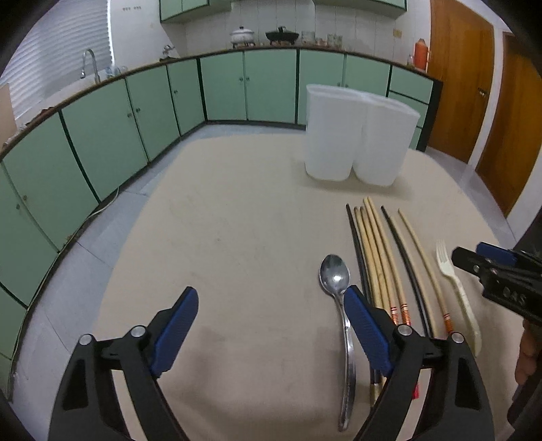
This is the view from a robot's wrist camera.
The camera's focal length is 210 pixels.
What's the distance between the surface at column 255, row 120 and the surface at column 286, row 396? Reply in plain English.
It comes to 1.989 m.
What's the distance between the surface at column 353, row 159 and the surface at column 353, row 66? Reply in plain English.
It comes to 1.504 m.
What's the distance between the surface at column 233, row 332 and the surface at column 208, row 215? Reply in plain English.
It comes to 0.136 m.
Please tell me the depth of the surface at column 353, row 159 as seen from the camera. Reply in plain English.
0.261 m or so.
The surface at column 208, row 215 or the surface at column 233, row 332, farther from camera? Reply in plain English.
The surface at column 208, row 215, I'd say.
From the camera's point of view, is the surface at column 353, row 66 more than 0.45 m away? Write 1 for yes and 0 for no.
1
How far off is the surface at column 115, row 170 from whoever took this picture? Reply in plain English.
I'd say 1.038 m.
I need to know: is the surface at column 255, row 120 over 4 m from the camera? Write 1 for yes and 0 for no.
0
